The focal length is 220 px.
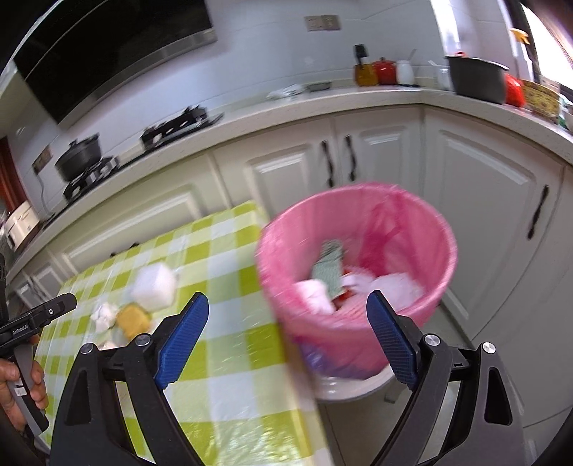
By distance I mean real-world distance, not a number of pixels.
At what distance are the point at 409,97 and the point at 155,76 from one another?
1.022 m

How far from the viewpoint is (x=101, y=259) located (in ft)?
1.730

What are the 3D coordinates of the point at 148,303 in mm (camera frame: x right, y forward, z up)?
(-227, 297, -107)

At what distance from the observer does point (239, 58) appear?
0.730 metres

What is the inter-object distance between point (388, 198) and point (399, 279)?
12.2 cm

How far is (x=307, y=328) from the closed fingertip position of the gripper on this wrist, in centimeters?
7.7

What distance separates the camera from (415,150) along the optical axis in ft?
1.809

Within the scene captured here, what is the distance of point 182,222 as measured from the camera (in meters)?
0.534

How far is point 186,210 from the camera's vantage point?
1.707ft

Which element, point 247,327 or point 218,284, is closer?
point 247,327

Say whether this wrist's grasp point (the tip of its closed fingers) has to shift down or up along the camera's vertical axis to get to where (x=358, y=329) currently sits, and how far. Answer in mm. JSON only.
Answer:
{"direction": "down", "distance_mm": 38}

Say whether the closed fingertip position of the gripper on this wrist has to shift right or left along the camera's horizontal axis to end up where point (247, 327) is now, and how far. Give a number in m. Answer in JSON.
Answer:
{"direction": "left", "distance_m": 0.053}

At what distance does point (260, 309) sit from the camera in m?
0.283

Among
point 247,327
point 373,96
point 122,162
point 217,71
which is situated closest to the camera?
point 247,327

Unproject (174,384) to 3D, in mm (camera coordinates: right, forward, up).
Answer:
(-145, 210, -188)

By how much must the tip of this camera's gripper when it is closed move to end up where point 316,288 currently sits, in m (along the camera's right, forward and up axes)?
(0.039, 0.178, -0.036)

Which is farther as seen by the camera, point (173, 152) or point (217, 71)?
point (217, 71)

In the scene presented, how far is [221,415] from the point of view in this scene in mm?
175

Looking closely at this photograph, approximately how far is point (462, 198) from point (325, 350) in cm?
55.4

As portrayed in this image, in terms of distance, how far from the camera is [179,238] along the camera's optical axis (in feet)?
1.564

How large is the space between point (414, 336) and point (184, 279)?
37.6cm

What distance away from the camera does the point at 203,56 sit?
2.234 ft

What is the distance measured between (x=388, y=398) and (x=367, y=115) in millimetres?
861

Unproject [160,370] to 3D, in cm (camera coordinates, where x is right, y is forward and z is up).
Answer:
(-4.6, 5.9, -4.8)

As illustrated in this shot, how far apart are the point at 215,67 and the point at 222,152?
0.649 meters

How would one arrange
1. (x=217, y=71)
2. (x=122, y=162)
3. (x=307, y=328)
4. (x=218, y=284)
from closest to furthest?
1. (x=307, y=328)
2. (x=218, y=284)
3. (x=122, y=162)
4. (x=217, y=71)

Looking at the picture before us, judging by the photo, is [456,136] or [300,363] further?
[456,136]
